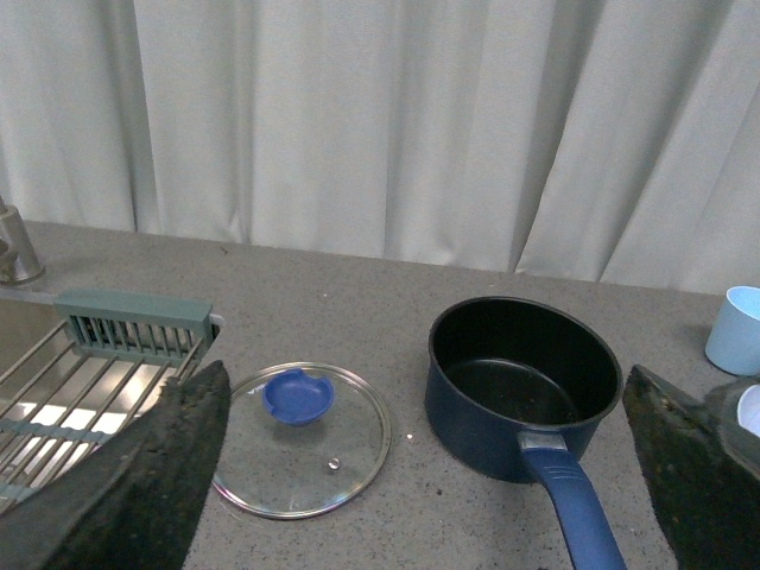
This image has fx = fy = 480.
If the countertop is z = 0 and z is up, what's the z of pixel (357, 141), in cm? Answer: 17.7
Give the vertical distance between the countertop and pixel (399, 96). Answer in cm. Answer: 23.4
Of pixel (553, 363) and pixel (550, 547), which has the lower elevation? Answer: pixel (550, 547)
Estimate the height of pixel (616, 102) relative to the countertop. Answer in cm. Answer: 25.2
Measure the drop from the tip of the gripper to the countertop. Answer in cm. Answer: 28.3
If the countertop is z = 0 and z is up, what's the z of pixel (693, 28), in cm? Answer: 33.2
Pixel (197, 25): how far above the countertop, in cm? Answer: 29.9
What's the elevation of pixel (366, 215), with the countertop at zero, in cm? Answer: 7.2
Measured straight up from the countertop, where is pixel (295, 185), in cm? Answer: 10.5
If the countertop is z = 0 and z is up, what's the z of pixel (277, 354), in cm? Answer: 0.0
